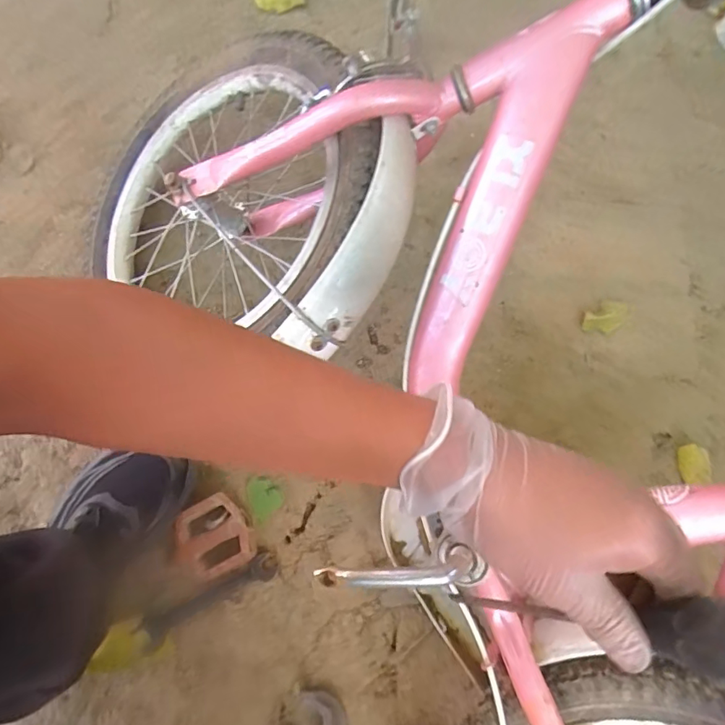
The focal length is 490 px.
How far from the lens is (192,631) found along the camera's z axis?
1.673ft

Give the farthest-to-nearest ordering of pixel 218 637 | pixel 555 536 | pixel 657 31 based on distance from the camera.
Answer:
pixel 657 31 > pixel 218 637 > pixel 555 536

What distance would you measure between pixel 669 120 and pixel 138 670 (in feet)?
3.036

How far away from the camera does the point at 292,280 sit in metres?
0.434

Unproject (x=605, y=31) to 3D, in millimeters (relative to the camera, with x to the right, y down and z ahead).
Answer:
(179, -244, 362)

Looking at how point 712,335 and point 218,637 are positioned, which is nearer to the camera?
point 218,637

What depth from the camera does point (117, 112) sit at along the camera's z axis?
67.3 cm

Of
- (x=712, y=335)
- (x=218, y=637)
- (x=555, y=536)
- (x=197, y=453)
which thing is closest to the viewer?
(x=555, y=536)

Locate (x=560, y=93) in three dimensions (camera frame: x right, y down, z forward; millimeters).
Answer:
(152, -205, 375)

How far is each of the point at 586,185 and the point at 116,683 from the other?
794mm

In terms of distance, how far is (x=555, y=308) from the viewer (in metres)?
0.602

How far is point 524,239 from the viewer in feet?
2.036

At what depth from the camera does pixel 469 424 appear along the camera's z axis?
0.731 ft

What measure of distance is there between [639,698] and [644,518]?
0.786 feet

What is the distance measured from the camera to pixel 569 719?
1.223 ft

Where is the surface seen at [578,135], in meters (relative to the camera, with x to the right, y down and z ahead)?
(0.297, -0.314, 0.676)

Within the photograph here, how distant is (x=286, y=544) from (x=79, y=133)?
609 mm

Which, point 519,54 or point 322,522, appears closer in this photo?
point 519,54

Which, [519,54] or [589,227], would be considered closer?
[519,54]

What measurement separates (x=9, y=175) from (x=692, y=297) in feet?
2.963

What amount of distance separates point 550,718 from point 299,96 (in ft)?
1.888

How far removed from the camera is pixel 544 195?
64.9 centimetres

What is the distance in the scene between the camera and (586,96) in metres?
0.699
